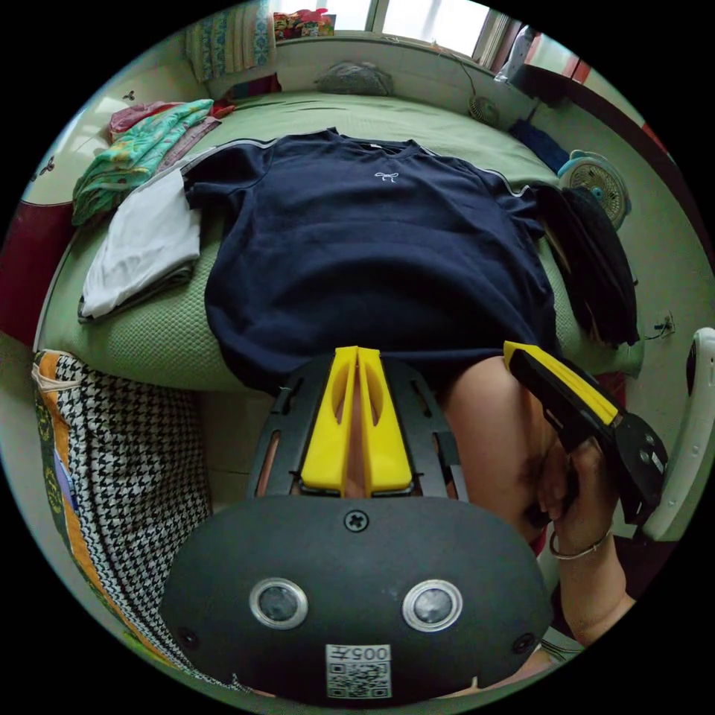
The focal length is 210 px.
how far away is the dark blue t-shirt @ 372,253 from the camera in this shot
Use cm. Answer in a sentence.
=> From where the picture was taken, the dark blue t-shirt @ 372,253 is about 24.9 centimeters away.
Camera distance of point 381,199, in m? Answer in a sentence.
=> From where the picture was taken, point 381,199 is about 0.274 meters away.
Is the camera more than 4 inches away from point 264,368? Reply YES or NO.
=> YES
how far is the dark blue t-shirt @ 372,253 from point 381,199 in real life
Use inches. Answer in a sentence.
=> distance from point 381,199 to the dark blue t-shirt @ 372,253 is roughly 4.9 inches
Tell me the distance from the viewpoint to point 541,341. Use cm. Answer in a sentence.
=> Point 541,341 appears at a camera distance of 26.9 centimeters.
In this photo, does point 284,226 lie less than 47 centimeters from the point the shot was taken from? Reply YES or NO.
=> YES
